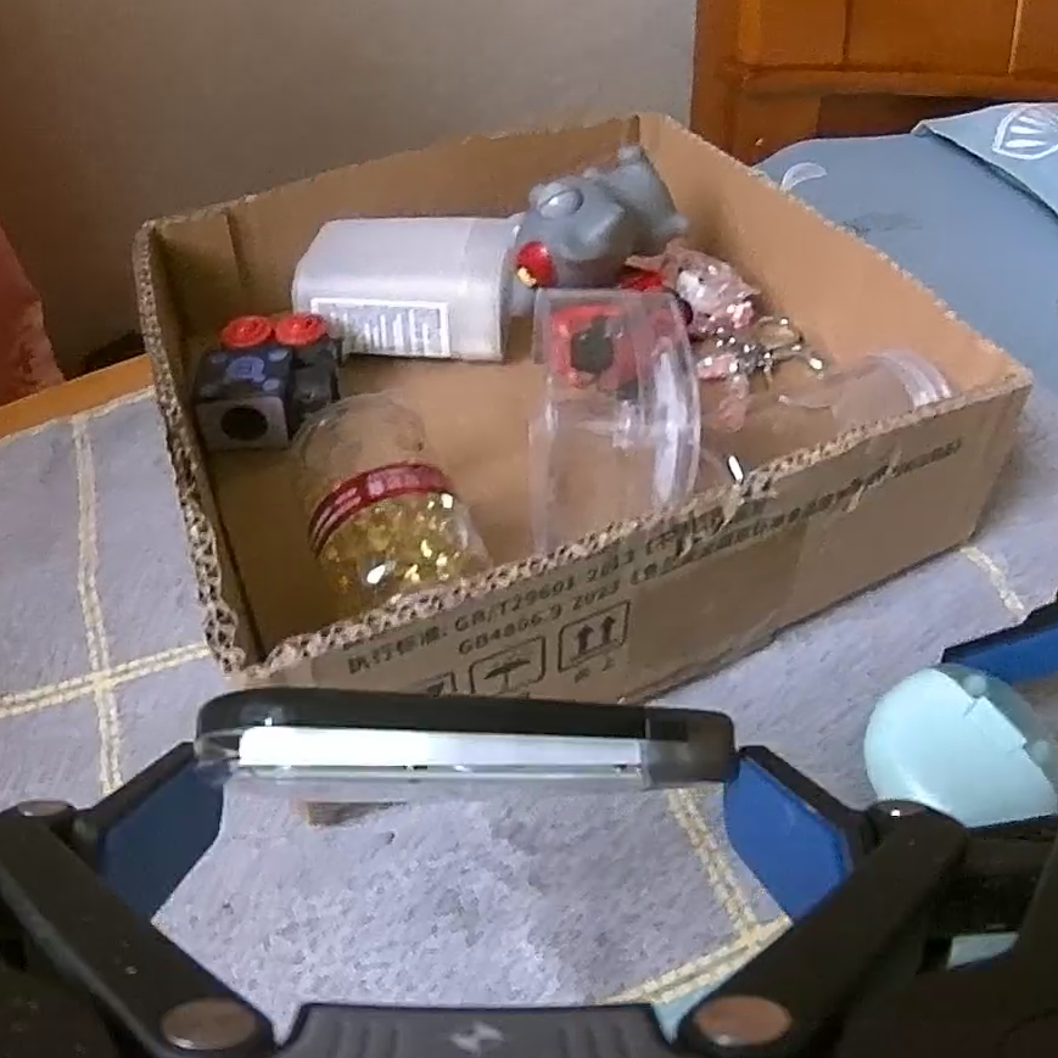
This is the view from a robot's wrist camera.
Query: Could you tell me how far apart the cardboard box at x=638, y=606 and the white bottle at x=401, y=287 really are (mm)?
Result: approx 173 mm
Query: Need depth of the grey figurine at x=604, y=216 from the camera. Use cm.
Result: Somewhere near 30.0 cm.
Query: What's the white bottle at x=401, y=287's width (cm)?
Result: Looks like 8.4 cm.
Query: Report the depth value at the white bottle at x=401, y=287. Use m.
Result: That's 0.336 m.
